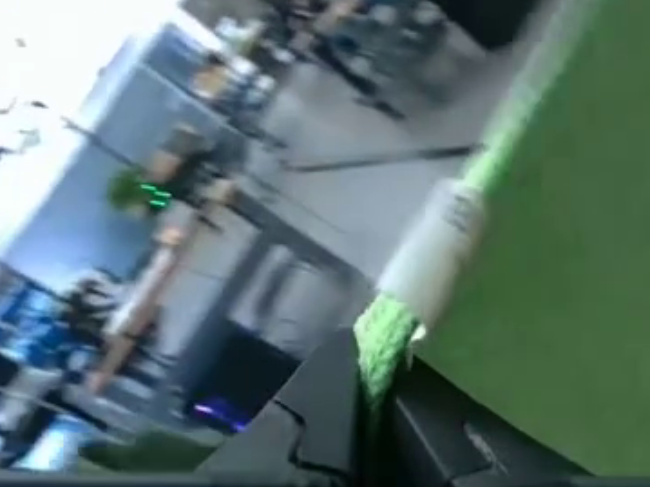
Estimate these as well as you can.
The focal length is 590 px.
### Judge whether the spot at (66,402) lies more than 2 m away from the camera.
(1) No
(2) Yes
2

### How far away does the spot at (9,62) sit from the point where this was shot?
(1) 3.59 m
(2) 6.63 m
1

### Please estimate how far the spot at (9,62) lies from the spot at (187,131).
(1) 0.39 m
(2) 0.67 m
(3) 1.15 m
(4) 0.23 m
3

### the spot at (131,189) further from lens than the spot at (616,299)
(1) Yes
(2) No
1

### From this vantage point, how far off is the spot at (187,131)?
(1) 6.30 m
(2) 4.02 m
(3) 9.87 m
2

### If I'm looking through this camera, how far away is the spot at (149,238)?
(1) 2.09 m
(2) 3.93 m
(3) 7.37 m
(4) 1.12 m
2

